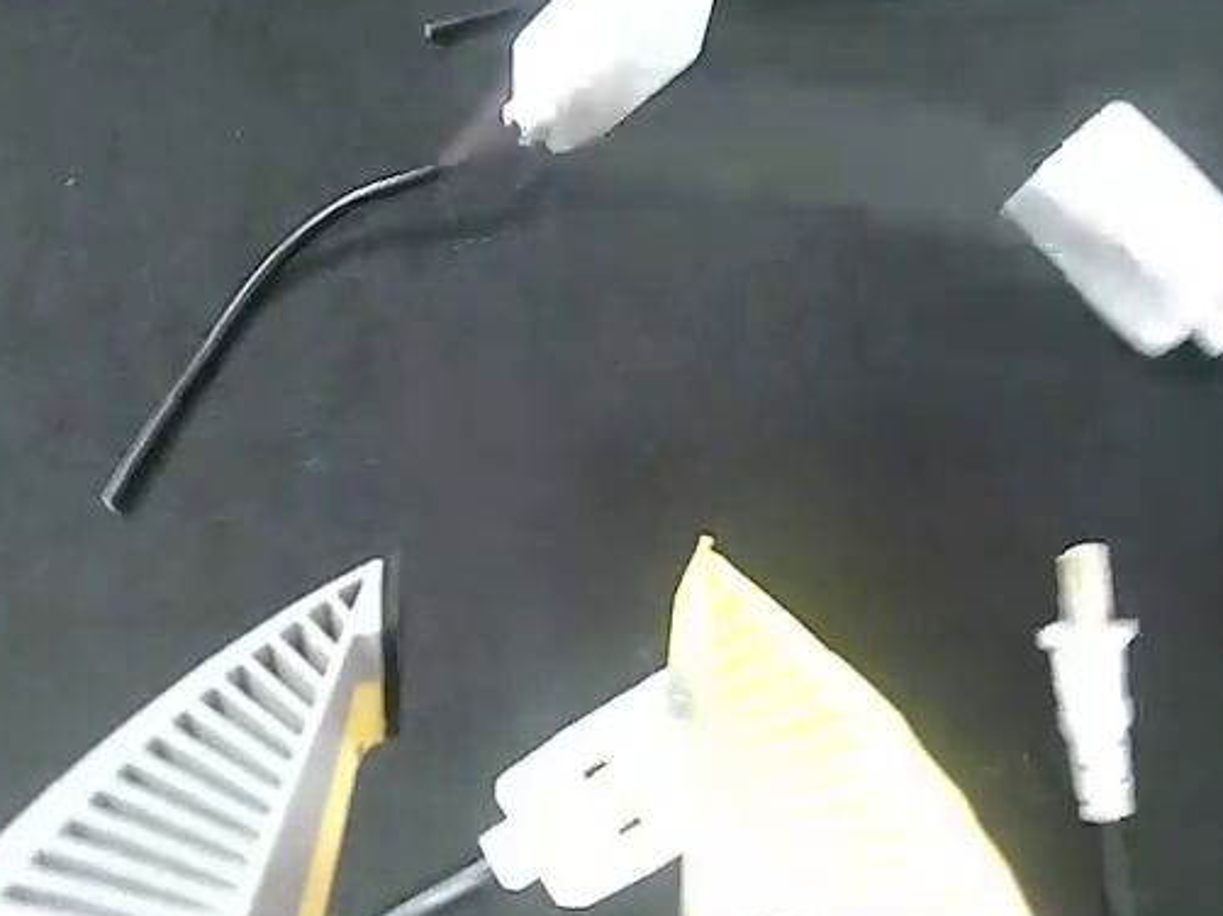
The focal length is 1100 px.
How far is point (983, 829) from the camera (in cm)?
22.2
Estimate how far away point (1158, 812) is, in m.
0.22
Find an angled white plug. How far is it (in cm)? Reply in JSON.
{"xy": [1124, 213], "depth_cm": 24.6}
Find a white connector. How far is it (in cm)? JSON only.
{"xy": [1087, 644], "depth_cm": 23.1}
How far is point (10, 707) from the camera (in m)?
0.23
